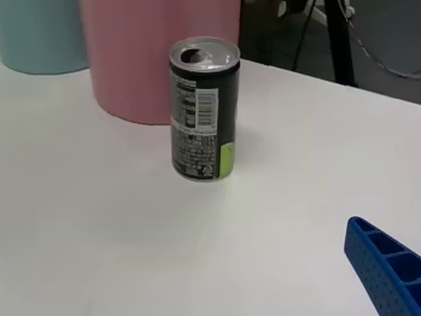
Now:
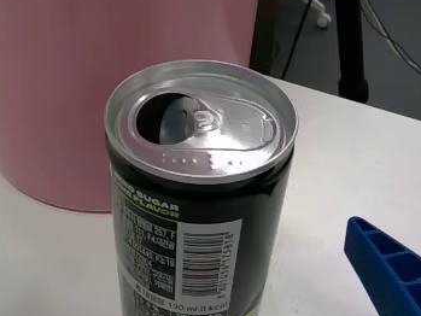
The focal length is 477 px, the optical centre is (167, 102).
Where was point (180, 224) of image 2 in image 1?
[196, 89]
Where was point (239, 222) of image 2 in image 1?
[217, 89]
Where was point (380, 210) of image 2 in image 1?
[306, 124]
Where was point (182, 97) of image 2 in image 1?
[198, 50]
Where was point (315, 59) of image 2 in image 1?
[330, 75]
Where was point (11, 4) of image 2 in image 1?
[125, 15]
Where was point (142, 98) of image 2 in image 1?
[183, 49]
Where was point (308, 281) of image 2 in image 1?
[261, 150]
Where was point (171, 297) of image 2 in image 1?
[194, 127]
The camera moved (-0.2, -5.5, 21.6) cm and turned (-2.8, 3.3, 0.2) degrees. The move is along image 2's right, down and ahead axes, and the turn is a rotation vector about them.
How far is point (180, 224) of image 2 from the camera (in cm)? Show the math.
Match in image 1: (196, 89)
Lens distortion: small
Corrected for the turn = (196, 89) rotated by (2.8, -3.3, -0.2) degrees = (168, 66)
Disparity in y = 66 - 224 = -158 px
Pixels from centre = 66 - 102 = -36 px
Depth = (focal length × move down - pixels from centre × move ahead) / disparity = (477 × (-5.5) - (-36) × 21.6) / (-158) = (-2623.5 - (-777.6)) / (-158) = -1845.9 / (-158) = 11.7 cm
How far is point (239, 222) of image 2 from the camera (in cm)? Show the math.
Match in image 1: (217, 89)
Lens distortion: small
Corrected for the turn = (217, 89) rotated by (2.8, -3.3, -0.2) degrees = (189, 66)
Disparity in y = 66 - 222 = -156 px
Pixels from centre = 66 - 102 = -36 px
Depth = (focal length × move down - pixels from centre × move ahead) / disparity = (477 × (-5.5) - (-36) × 21.6) / (-156) = (-2623.5 - (-777.6)) / (-156) = -1845.9 / (-156) = 11.8 cm
